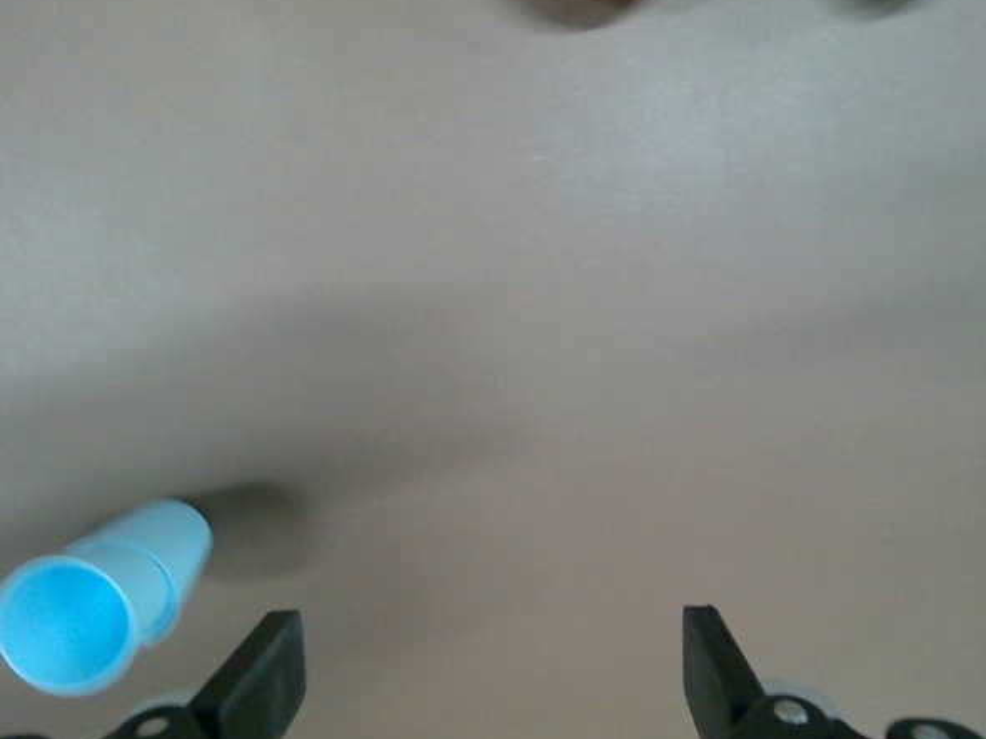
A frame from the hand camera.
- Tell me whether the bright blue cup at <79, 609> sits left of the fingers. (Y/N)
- Y
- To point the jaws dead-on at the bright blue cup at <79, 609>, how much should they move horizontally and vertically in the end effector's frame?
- 26.0cm left, 10.2cm down
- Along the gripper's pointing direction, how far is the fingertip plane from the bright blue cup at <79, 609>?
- 20.8cm
